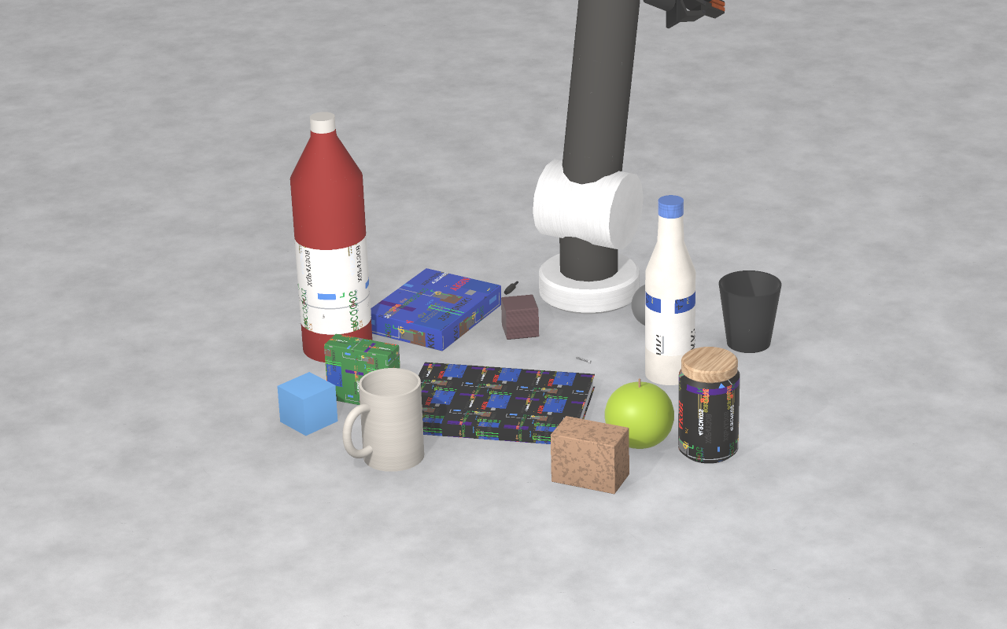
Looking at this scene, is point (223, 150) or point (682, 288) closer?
point (682, 288)

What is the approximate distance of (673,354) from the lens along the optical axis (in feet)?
8.86

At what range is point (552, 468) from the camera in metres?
2.52

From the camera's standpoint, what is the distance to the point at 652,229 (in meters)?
3.13

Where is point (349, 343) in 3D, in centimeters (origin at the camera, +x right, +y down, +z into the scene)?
(-18.3, 3.5, 267.6)

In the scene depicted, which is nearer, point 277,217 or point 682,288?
point 682,288

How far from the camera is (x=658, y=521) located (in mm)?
2444

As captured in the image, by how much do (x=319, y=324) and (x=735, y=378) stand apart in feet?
1.81

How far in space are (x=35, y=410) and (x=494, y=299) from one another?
1.974 feet

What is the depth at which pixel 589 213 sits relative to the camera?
9.323 feet

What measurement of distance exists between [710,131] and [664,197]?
81.4cm

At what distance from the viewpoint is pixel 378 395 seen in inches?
99.03

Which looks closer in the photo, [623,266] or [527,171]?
[623,266]

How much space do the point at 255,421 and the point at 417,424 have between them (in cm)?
23.1

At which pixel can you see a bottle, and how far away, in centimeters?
(330, 240), 272.0 centimeters

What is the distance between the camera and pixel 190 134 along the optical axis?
3.49m

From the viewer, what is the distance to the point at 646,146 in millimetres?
3395

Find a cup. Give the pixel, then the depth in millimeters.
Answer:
[749, 309], 2751 millimeters

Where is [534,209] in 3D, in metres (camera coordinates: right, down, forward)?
(0.040, -0.134, 2.879)
